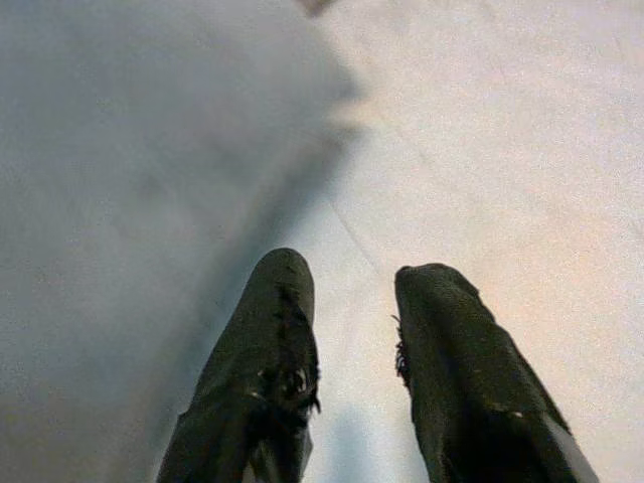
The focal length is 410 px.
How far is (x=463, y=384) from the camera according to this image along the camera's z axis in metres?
0.062

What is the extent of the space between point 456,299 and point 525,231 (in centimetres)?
19.8

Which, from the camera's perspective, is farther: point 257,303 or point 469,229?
point 469,229

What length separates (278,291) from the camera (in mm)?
78

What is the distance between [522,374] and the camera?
2.43 inches

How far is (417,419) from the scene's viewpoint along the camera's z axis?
0.254ft

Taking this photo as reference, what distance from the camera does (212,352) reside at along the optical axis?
0.231 feet

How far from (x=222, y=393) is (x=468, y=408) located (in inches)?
1.41

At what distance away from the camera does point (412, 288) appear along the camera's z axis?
8.7 cm

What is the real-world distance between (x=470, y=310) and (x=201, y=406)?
1.84 inches

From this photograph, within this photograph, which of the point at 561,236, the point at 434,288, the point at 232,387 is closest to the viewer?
the point at 232,387

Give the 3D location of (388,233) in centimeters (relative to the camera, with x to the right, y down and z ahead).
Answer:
(4.3, -0.3, 26.2)

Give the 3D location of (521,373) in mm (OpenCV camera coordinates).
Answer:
(30, 20, 62)

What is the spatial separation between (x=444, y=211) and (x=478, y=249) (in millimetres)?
34

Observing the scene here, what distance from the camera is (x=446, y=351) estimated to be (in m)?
0.068

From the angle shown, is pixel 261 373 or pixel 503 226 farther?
pixel 503 226

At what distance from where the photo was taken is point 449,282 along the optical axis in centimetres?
8.2

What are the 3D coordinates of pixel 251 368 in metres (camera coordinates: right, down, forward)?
(-0.010, 0.019, 0.061)

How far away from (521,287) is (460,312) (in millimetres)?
176

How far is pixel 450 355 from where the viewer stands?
0.219ft

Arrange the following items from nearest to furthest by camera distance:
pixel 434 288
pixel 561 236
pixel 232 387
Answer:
pixel 232 387, pixel 434 288, pixel 561 236
